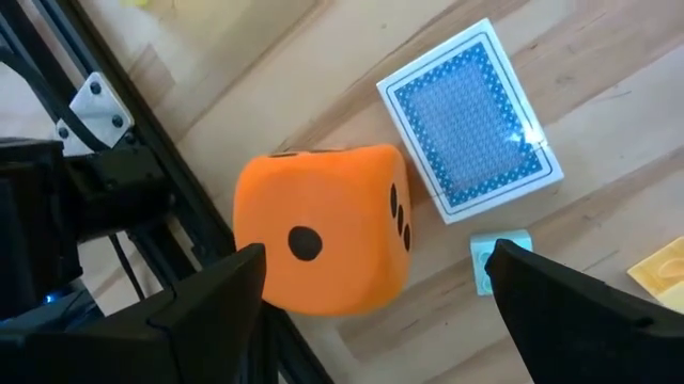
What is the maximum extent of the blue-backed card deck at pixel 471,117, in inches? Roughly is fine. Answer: 4 inches
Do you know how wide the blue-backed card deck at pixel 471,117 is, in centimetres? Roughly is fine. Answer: 7 centimetres
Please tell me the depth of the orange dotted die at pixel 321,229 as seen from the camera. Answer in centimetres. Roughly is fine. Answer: 16 centimetres
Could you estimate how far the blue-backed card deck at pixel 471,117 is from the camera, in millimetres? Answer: 185 millimetres
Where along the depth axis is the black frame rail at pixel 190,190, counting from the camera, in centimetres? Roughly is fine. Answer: 26 centimetres
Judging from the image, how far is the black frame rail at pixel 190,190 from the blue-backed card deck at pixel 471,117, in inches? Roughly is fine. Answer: 8 inches
